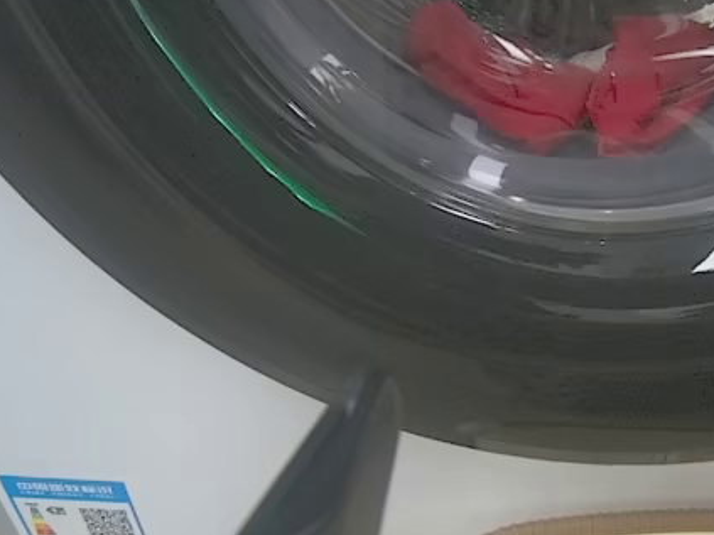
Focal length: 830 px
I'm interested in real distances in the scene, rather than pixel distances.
[INFO] est. distance the point at (390, 71) to the point at (468, 71): 3 cm
[INFO] measured depth of the red clothes seen at (574, 85): 37 cm
[INFO] the point at (554, 36) depth (from camera): 37 cm
